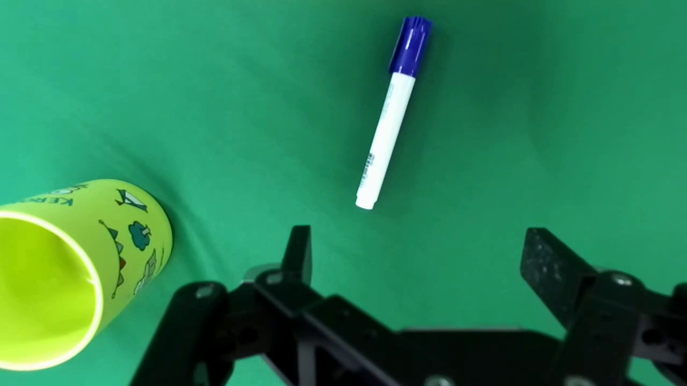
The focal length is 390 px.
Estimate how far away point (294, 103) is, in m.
0.27
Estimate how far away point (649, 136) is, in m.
0.29
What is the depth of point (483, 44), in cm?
27.3
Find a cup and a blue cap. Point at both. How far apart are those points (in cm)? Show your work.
Cup: at (87, 232), depth ≈ 20.3 cm
Blue cap: at (409, 50), depth ≈ 25.7 cm
Offset in the image plane ≈ 20.9 cm
Depth offset = 25.7 - 20.3 = 5.4 cm
Total distance = sqrt(offset in the image plane^2 + depth offset^2) = sqrt(20.9^2 + 5.4^2) = 21.6 cm
